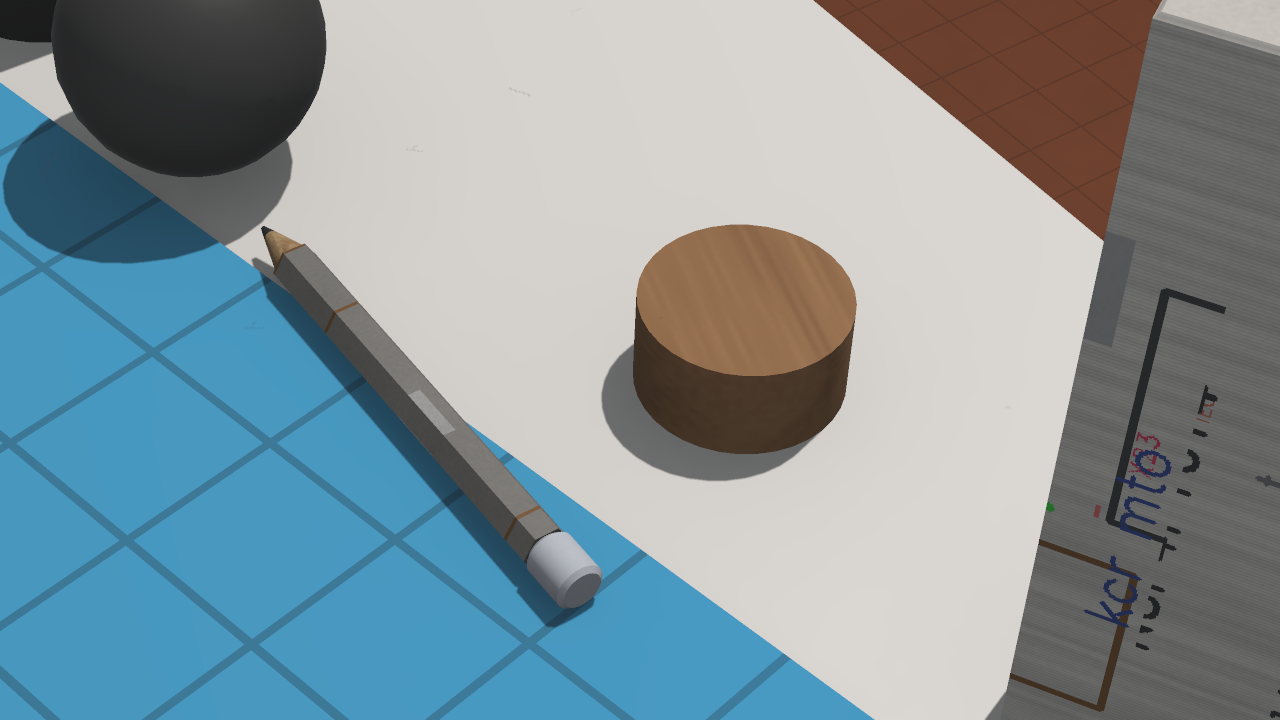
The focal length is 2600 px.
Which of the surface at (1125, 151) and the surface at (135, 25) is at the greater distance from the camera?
the surface at (135, 25)

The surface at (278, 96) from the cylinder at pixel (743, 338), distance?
11.0 centimetres

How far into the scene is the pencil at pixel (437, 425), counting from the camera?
49.4 centimetres

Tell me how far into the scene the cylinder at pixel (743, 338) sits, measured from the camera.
49.9 centimetres

